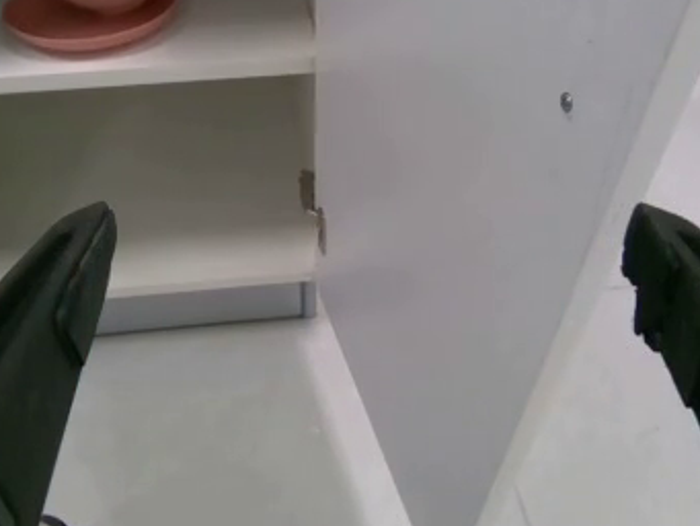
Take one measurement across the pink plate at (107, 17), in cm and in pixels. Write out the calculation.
Actual size ≈ 16.6 cm
Endpoints: (3, 17), (169, 17)
Size in pixels = 169 − 3 = 166 px
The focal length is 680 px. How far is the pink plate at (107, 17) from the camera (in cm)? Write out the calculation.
Depth = focal length × actual size / size in pixels = 680 × 16.6 / 166 = 68.0 cm
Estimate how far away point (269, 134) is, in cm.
100.0
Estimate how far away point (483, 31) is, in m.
0.306
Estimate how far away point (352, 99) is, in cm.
54.4
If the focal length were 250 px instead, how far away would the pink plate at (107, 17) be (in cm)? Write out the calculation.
Depth = focal length × actual size / size in pixels = 250 × 16.6 / 166 = 25.0 cm
